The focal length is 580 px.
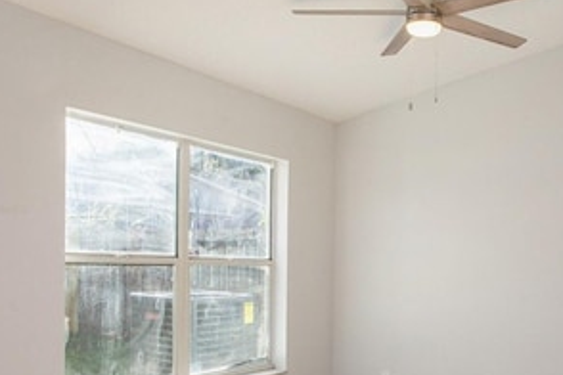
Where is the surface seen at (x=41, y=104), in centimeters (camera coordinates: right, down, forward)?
(-127, -42, 333)

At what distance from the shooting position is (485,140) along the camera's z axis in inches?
176

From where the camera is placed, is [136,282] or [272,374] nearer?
[136,282]

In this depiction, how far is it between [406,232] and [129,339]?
7.88 ft

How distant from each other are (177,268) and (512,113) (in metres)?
2.74

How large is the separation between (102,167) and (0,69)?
770 millimetres

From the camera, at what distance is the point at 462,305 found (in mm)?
4417

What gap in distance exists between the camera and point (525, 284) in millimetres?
4108

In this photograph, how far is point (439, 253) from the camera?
4.60 meters

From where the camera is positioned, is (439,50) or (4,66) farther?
(439,50)

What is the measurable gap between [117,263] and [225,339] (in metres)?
1.17

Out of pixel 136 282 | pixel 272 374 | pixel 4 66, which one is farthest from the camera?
pixel 272 374

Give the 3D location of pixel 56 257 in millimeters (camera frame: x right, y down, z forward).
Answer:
(-1222, 401, 3298)

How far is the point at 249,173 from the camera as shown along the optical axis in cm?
478

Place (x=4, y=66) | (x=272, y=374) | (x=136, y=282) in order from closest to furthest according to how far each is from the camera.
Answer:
(x=4, y=66)
(x=136, y=282)
(x=272, y=374)

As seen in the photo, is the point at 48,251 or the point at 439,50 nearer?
the point at 48,251

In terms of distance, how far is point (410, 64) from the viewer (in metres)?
4.31

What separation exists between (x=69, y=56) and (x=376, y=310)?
3058 mm

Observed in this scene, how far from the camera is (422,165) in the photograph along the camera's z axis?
190 inches

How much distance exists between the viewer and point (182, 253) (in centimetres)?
405

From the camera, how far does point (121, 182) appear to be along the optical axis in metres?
3.79

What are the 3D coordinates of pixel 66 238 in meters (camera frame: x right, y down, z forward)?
(-1.21, 0.31, 3.43)

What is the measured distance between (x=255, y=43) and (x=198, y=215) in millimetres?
1267
